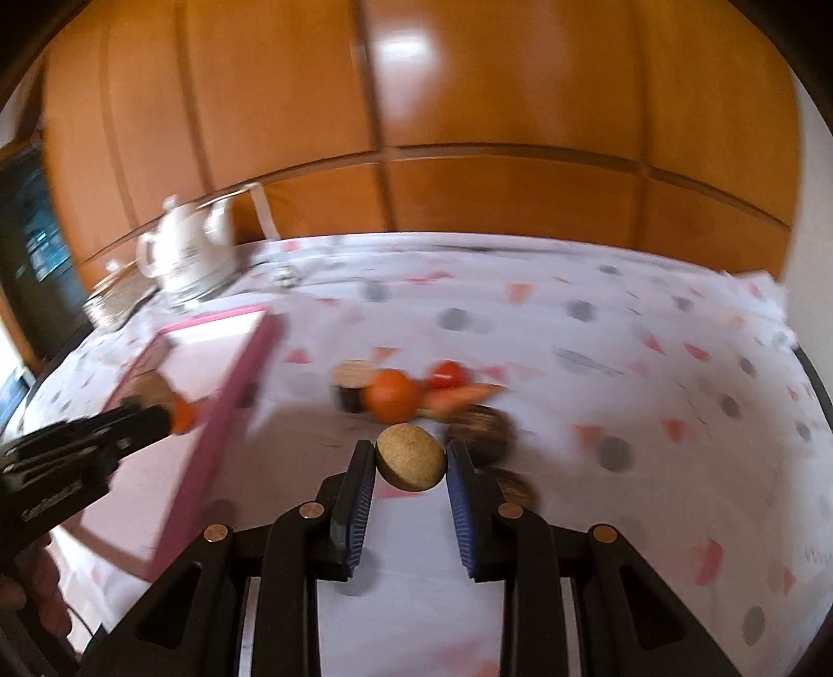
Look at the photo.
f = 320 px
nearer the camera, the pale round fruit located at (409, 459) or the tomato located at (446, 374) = pale round fruit
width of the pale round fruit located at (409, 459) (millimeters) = 26
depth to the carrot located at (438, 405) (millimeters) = 222
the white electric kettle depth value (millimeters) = 395
